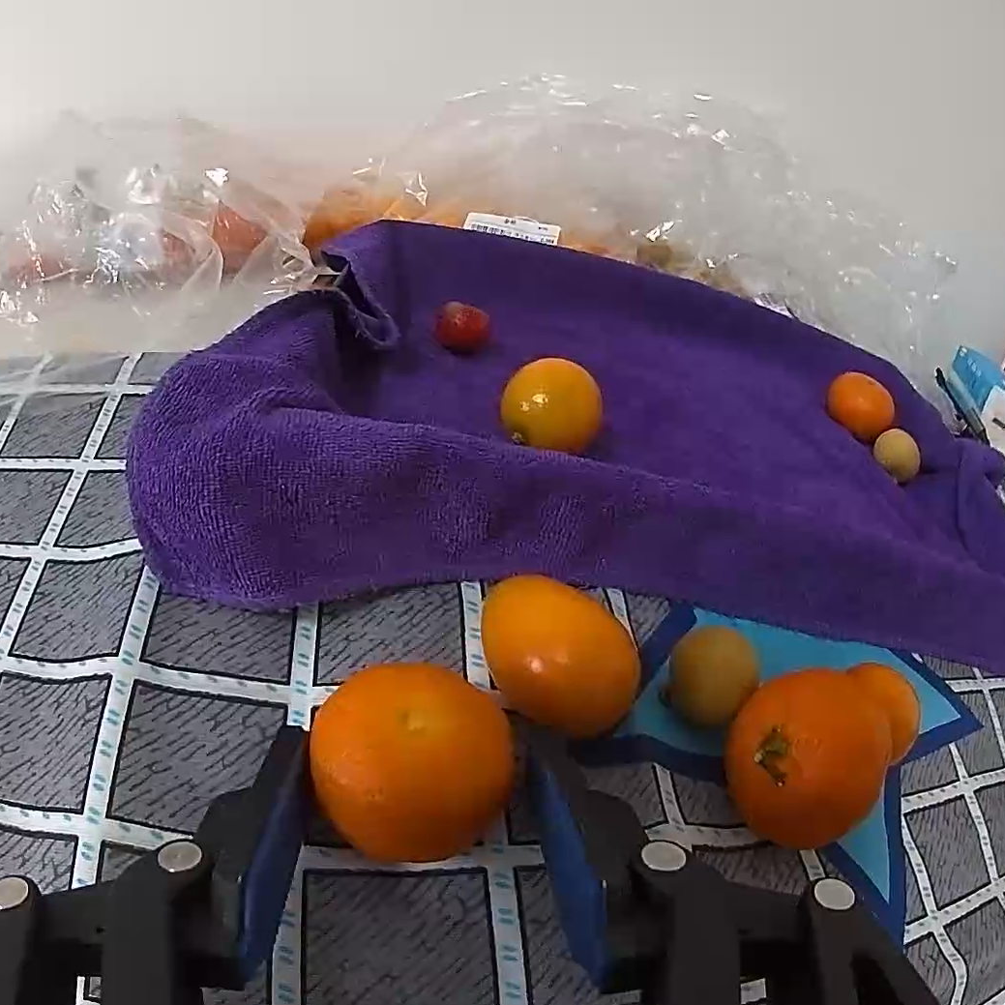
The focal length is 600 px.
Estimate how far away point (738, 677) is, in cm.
12.6
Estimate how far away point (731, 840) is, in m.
0.115
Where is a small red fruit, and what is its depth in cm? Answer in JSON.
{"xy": [459, 324], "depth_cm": 22.2}
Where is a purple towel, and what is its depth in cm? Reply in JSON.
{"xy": [320, 455], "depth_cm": 12.9}
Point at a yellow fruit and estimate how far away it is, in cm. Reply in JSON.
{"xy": [712, 682], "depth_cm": 12.8}
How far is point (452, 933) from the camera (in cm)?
10.0
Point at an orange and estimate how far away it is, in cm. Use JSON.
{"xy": [411, 748], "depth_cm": 9.9}
